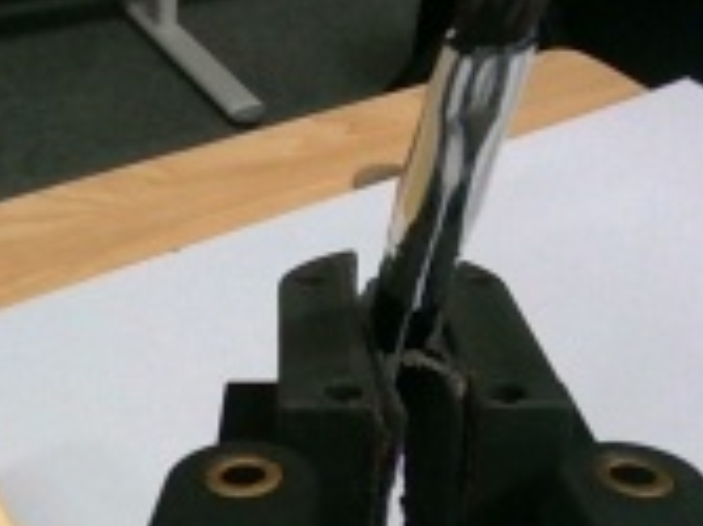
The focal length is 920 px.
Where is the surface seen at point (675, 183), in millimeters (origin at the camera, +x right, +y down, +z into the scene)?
(183, -45, 532)

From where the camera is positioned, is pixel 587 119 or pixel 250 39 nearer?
pixel 587 119

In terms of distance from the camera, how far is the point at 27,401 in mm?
338

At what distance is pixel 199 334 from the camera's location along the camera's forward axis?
0.380 metres

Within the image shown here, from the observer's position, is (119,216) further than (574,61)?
No

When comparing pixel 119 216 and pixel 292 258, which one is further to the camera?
pixel 119 216

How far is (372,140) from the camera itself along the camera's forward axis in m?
0.560

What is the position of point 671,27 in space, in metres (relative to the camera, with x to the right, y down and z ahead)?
(0.460, -0.340, 1.365)

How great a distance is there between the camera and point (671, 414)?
0.387 metres

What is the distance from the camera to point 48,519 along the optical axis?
300 mm

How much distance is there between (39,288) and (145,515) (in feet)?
0.498

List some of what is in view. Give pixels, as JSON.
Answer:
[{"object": "make-up brush", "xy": [473, 115]}]

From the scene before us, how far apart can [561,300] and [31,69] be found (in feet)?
5.004

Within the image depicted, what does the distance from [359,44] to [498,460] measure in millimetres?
1977

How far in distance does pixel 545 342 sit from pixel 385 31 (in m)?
1.737

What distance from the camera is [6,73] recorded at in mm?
1706

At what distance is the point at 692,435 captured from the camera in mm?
380

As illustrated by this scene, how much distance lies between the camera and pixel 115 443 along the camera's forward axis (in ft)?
1.081
